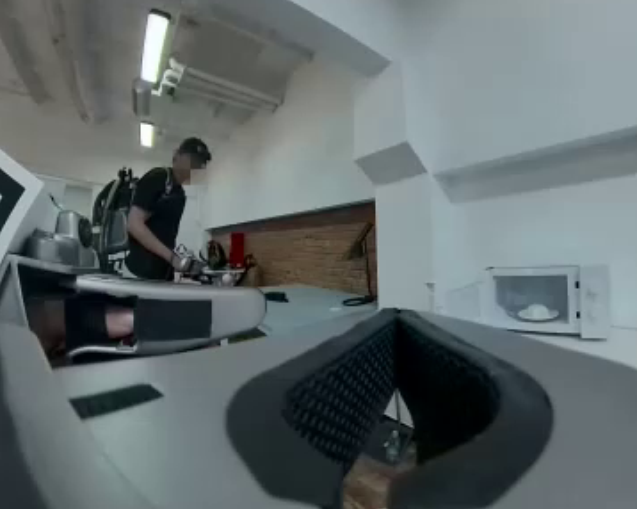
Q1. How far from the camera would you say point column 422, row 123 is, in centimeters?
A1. About 118.2 cm from the camera.

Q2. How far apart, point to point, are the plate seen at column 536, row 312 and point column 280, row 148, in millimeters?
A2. Roughly 2720 mm in a straight line.

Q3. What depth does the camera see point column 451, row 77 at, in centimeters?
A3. Looks like 103.9 cm.

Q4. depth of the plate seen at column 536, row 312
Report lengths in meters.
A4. Maybe 0.788 m.

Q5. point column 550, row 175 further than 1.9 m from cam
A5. no

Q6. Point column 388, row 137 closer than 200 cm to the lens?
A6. yes

